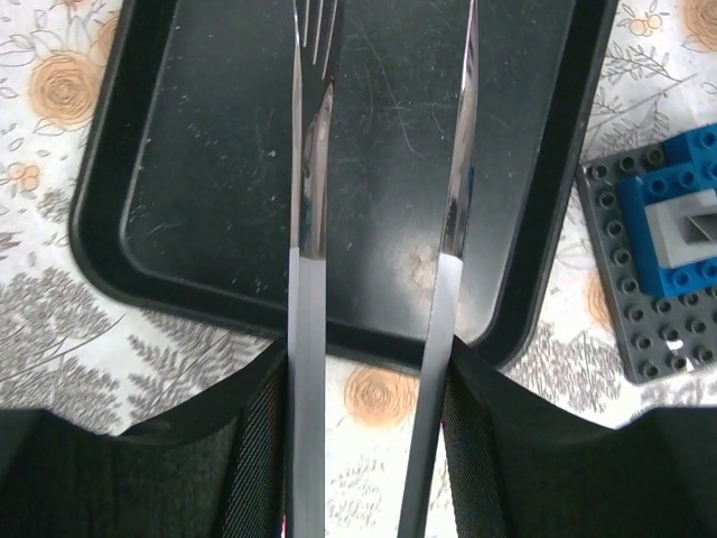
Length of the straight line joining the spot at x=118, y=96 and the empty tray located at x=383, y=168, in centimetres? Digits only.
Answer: 14.0
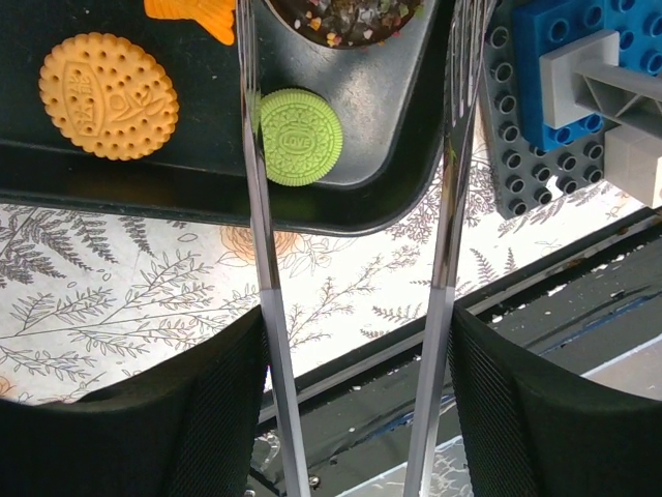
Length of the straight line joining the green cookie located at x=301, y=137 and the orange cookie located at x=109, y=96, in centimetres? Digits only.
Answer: 7.7
